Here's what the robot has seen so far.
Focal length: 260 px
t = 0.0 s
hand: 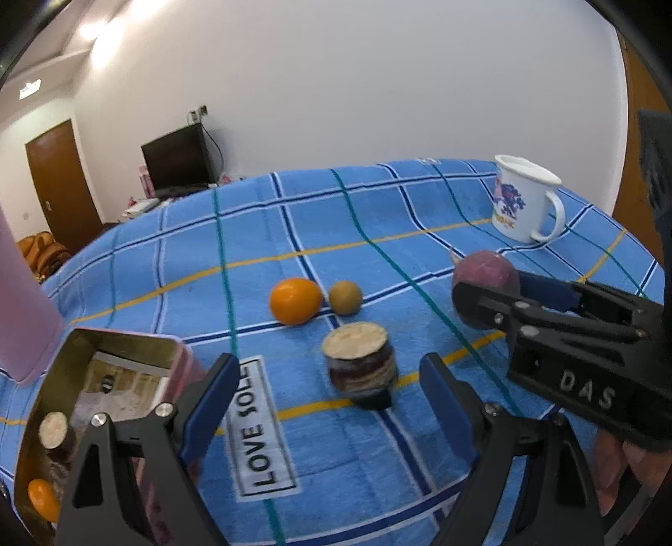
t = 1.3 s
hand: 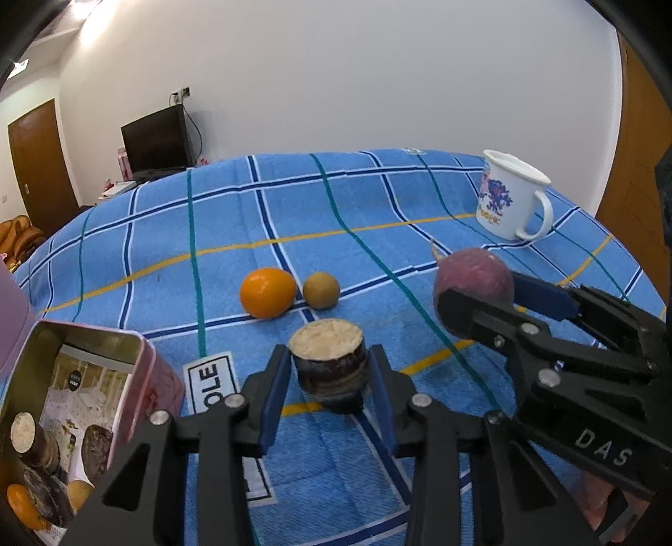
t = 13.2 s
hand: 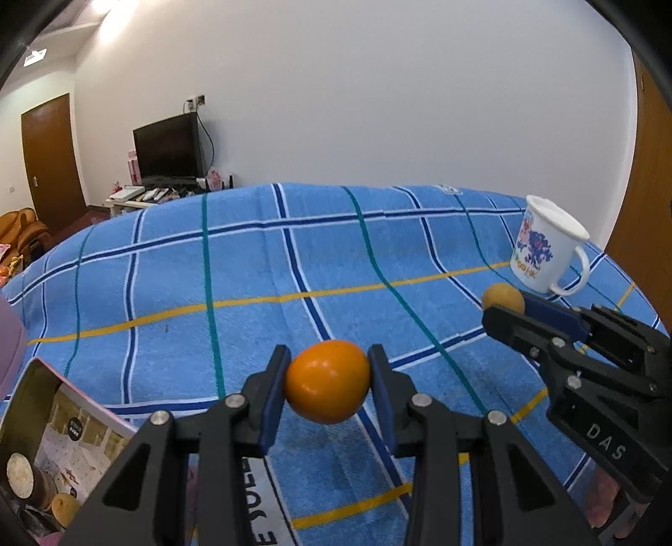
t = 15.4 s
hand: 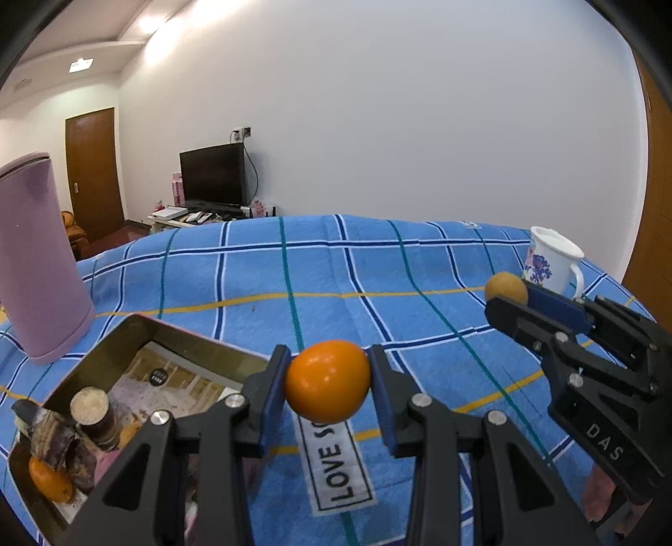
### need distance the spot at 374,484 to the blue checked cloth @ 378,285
0.222 m

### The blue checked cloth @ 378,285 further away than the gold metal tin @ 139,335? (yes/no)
yes

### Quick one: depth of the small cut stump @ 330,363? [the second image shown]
0.112 m

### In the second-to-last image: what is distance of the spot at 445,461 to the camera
0.050 m

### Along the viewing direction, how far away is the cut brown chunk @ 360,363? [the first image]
0.124 m

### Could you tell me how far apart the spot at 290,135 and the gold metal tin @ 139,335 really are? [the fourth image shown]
1.527 m

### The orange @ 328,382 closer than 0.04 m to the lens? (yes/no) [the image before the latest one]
no

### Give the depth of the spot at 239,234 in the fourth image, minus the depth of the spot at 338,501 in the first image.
0.219 m

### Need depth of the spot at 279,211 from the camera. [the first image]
0.285 m

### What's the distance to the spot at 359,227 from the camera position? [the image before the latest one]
0.255 m

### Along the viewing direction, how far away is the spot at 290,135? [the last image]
1.359 m

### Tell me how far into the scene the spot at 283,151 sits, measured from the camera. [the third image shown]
1.236 m

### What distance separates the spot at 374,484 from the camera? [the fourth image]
0.118 m

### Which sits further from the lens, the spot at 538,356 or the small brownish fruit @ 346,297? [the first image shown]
the small brownish fruit @ 346,297

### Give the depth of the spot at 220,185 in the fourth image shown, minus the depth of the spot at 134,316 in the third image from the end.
1.449 m

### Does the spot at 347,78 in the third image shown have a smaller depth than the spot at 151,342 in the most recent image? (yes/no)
no

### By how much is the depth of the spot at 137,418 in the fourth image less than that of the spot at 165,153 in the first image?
1.276 m

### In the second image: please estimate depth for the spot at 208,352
0.154 m

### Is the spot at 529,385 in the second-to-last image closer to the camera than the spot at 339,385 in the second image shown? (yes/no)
no

